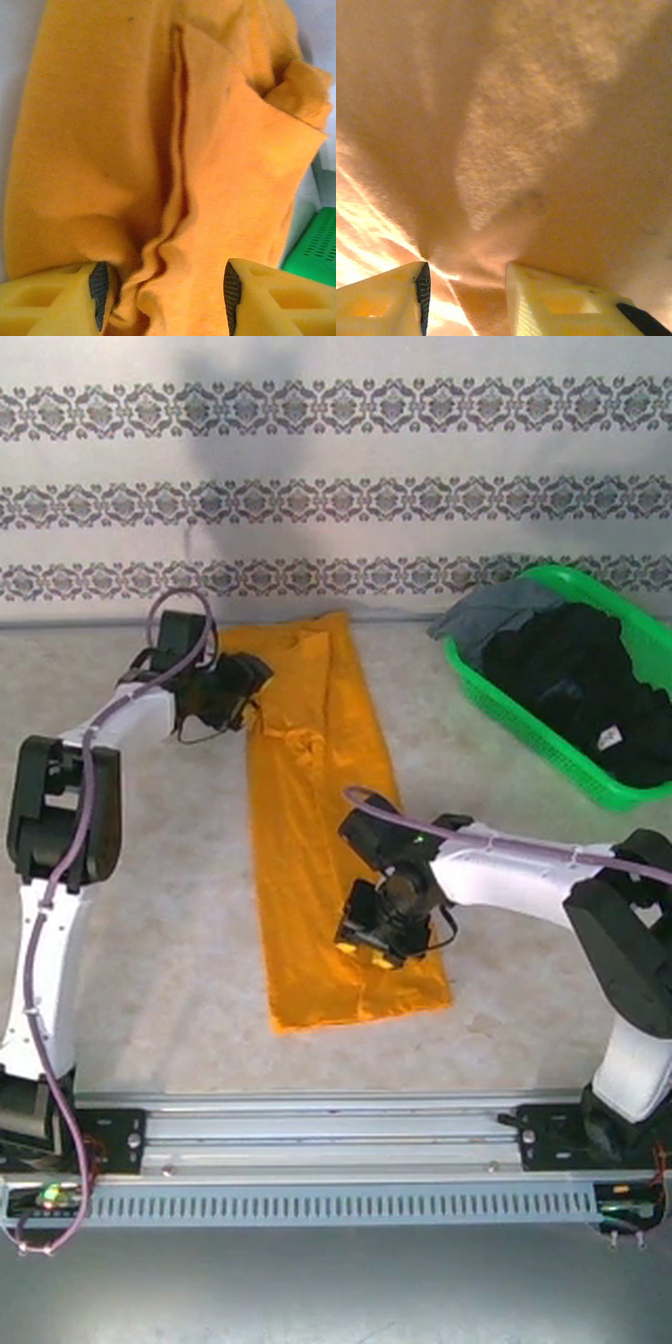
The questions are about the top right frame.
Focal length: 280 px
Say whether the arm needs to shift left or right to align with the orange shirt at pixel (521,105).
Looks like right.
